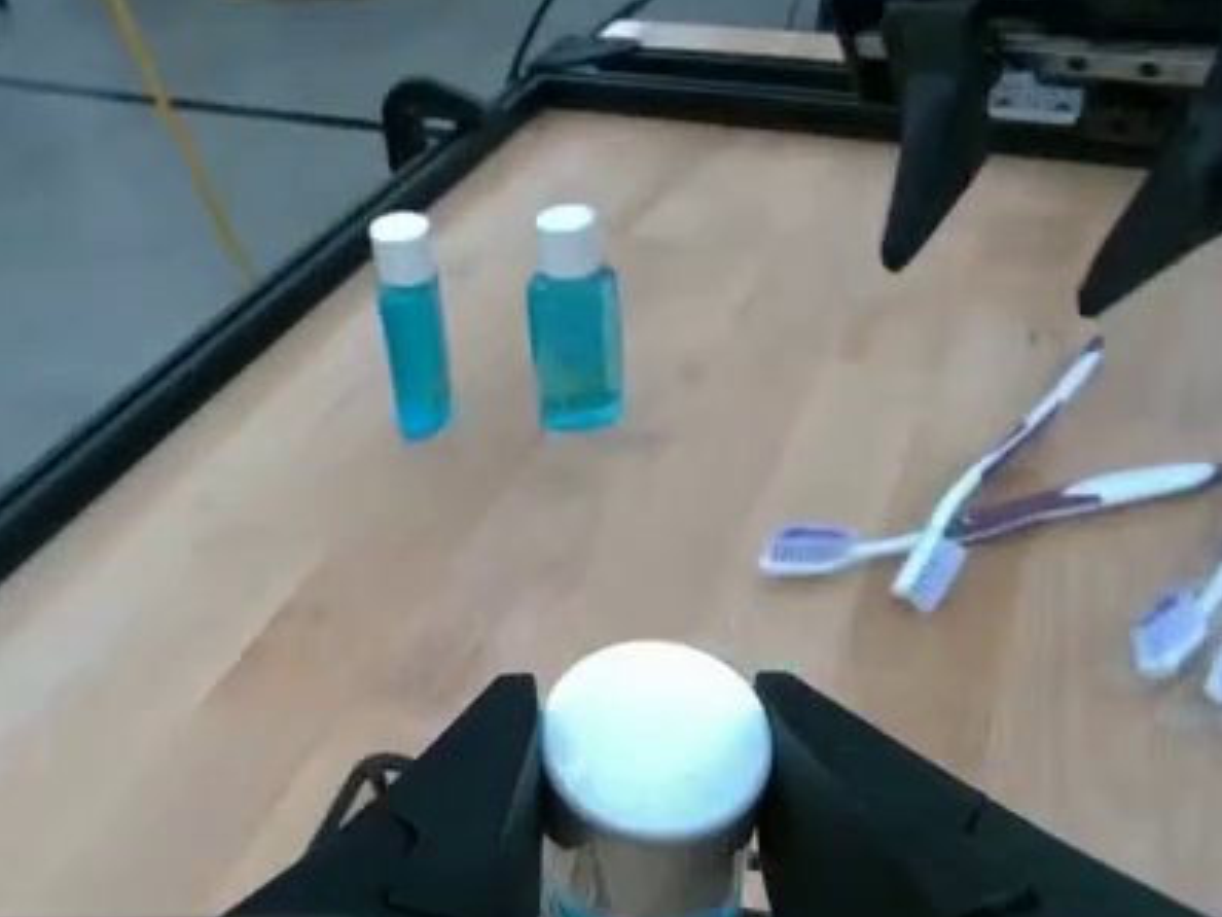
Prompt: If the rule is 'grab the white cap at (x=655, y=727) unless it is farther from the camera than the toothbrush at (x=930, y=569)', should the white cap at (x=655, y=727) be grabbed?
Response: yes

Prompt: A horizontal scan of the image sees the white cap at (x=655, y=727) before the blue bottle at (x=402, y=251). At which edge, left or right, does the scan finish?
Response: left

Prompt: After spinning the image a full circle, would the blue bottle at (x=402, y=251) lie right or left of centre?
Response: left

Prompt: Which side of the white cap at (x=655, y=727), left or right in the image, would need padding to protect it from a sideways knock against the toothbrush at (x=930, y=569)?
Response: right

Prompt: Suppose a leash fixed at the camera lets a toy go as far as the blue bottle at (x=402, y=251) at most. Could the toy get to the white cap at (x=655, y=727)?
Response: yes

